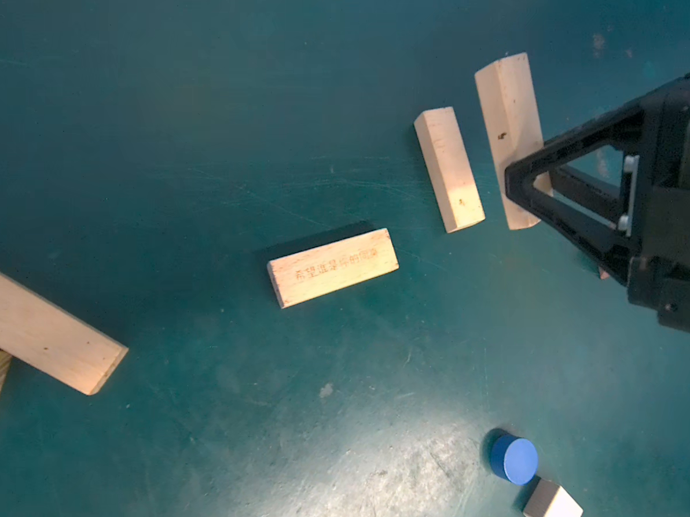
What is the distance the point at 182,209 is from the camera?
0.228m

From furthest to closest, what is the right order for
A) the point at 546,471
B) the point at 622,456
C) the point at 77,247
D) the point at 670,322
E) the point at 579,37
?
the point at 579,37
the point at 622,456
the point at 546,471
the point at 77,247
the point at 670,322

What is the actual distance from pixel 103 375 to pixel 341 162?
170 millimetres

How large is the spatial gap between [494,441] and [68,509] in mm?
250

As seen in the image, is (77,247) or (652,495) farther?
(652,495)

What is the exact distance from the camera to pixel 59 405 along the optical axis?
0.194 meters

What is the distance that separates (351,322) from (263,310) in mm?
54

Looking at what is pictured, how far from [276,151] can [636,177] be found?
0.615 feet

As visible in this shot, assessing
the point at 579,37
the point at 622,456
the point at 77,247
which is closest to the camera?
the point at 77,247

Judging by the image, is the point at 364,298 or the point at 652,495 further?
the point at 652,495

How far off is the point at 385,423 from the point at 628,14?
42.1cm

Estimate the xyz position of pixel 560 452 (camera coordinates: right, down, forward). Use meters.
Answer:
(0.171, 0.143, 0.271)

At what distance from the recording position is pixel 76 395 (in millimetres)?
196

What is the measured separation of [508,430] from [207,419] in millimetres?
205

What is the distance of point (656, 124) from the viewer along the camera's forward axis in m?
0.123

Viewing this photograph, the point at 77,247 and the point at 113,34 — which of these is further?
the point at 113,34

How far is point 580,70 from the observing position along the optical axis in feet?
1.136

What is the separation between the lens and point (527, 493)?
0.839ft

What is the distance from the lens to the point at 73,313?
20.4 centimetres

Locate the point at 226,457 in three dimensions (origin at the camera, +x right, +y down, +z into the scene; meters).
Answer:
(-0.064, 0.103, 0.208)

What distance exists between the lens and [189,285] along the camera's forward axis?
221 millimetres

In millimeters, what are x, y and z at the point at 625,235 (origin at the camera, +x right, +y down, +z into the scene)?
(110, -8, 144)

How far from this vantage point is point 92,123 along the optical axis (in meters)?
0.224
